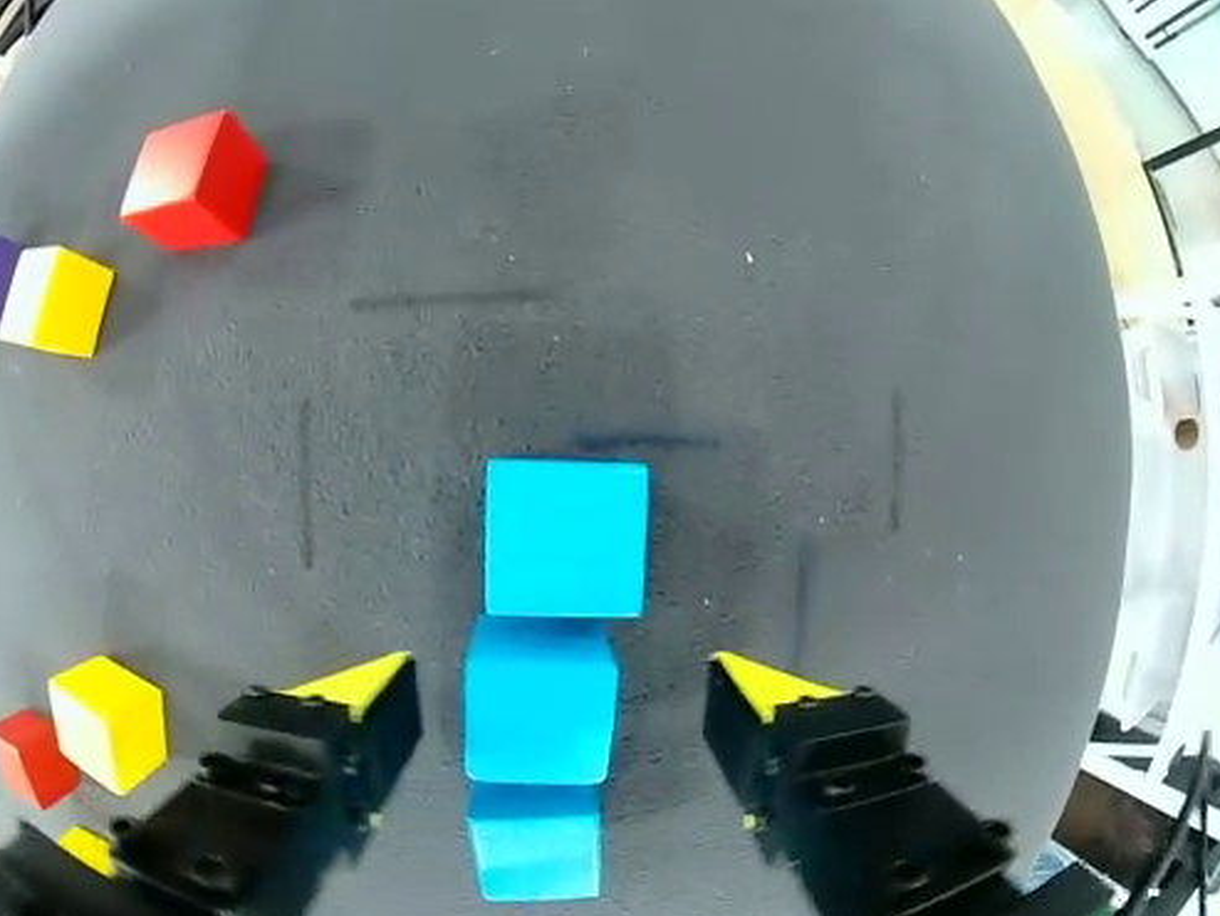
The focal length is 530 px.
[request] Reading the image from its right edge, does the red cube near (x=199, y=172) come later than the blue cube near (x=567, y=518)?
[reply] yes
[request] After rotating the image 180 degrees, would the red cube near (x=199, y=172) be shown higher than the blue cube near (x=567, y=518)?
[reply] no
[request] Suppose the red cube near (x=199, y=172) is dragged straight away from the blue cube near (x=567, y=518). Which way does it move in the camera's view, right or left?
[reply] left
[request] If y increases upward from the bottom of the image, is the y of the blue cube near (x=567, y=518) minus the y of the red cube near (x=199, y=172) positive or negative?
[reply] negative
